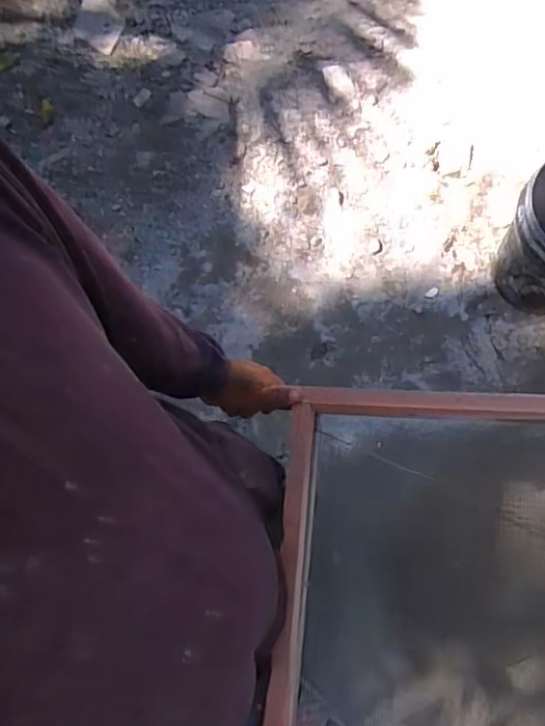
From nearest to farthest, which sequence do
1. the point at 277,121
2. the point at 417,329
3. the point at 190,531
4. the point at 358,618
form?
the point at 190,531, the point at 358,618, the point at 417,329, the point at 277,121

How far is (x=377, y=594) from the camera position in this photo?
1375 millimetres

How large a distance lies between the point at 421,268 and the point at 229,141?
67.4 cm

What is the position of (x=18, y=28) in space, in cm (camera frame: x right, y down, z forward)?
(-76.9, -102.2, 176.3)

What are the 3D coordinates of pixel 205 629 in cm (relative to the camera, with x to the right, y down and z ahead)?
(-3.6, 14.8, 34.7)

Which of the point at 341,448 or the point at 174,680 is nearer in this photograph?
the point at 174,680

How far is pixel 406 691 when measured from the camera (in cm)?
128.0

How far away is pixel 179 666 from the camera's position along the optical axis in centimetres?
32.1

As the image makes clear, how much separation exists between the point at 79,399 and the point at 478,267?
1.462 meters

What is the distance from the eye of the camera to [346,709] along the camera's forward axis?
4.223 ft

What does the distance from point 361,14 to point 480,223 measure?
80.6cm

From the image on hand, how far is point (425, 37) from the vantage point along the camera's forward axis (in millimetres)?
1743

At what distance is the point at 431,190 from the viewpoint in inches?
64.05

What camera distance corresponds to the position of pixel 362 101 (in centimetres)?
166.9

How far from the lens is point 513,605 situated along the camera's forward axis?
126.3cm

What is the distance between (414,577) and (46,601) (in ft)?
4.130

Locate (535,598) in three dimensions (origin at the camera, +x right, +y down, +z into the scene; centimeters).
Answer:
(56.6, 50.3, 124.5)

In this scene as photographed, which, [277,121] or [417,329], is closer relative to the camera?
[417,329]

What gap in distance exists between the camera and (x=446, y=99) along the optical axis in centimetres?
166.0

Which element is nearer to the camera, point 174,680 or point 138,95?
point 174,680

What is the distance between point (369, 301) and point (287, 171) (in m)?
0.461

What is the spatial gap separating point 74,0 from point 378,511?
5.782 ft

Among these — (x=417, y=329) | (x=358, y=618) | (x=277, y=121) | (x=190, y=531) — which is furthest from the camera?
(x=277, y=121)
